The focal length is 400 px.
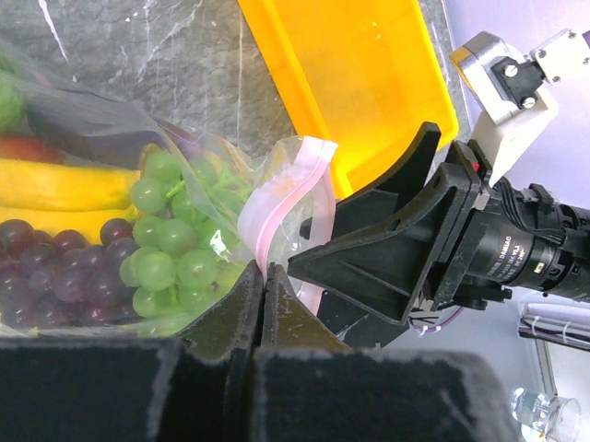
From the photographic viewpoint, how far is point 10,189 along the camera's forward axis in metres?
0.27

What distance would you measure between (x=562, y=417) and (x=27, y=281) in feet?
3.06

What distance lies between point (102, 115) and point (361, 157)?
339mm

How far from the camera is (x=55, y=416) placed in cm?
3.0

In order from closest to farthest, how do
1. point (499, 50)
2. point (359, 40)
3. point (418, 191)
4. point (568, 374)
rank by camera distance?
point (499, 50), point (418, 191), point (359, 40), point (568, 374)

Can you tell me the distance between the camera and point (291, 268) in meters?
0.25

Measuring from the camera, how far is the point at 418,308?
24.2cm

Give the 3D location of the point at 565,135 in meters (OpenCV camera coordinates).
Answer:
(0.445, -0.140, 0.660)

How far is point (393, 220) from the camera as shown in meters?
0.22

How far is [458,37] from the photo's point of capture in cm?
73.2

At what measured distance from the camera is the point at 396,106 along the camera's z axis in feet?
1.99

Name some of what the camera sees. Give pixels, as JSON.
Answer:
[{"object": "pale pink zipper", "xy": [292, 189]}, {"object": "purple eggplant", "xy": [80, 120]}]

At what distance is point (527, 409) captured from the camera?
777 millimetres

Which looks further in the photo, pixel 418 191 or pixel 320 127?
pixel 320 127

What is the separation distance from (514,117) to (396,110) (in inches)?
16.66

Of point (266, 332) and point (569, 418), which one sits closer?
point (266, 332)

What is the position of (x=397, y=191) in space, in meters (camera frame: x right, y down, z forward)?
(0.070, -0.020, 0.274)

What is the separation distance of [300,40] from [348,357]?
1.740 feet
